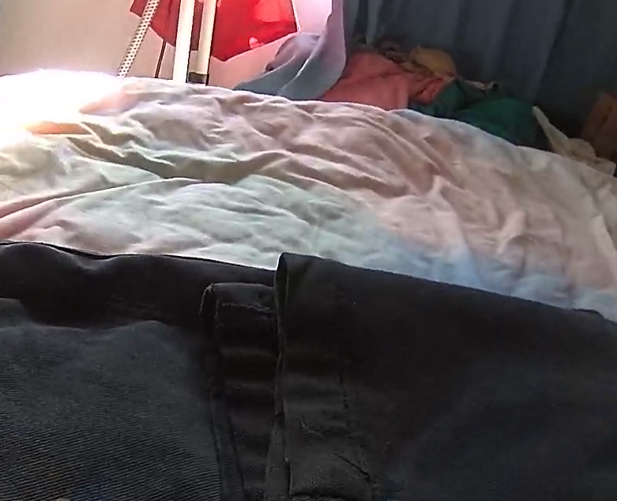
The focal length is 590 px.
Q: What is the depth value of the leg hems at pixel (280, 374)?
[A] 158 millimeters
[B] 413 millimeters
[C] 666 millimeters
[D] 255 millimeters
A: D
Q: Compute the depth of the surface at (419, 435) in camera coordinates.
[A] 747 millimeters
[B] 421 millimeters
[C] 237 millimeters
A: C
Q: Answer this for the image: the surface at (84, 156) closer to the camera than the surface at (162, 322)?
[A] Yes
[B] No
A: B
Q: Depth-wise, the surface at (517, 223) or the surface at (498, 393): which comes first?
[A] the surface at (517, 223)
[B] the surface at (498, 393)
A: B
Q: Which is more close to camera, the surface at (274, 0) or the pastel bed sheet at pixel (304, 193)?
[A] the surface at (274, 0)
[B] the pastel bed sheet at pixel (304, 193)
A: B
